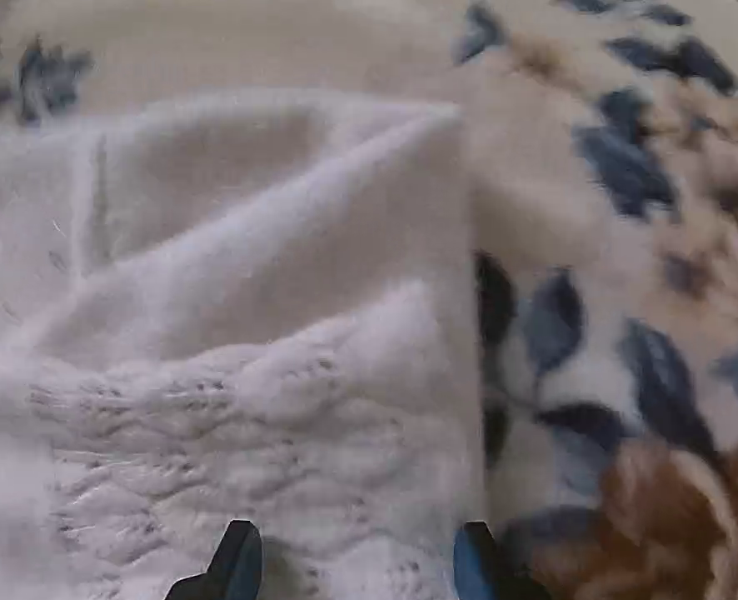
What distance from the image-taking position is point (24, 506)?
0.112 metres

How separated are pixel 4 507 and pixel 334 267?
11.9 centimetres

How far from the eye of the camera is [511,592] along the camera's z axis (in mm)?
84

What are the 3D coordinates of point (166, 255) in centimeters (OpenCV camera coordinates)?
(-5.9, -1.5, 14.2)

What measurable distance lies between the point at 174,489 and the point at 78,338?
0.182ft

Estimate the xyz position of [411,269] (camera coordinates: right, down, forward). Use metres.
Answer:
(0.011, -0.008, 0.141)

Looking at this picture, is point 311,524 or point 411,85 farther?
point 411,85

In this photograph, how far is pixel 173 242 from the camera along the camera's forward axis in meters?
0.146

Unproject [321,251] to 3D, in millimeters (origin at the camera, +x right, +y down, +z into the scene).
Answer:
(-13, -13, 137)

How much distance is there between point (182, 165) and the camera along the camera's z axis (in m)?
0.154

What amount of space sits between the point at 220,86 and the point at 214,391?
0.119 metres

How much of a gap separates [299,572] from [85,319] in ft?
0.311

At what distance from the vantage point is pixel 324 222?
137 millimetres

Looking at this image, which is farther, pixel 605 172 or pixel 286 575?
pixel 605 172

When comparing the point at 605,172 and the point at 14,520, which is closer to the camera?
the point at 14,520

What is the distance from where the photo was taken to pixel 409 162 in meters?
0.144

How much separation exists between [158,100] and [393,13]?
0.096 meters

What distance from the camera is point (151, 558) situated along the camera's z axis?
0.362 ft

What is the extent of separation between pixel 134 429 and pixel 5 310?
0.241 feet

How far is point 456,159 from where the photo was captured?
0.487ft

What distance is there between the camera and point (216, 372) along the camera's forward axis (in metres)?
0.120
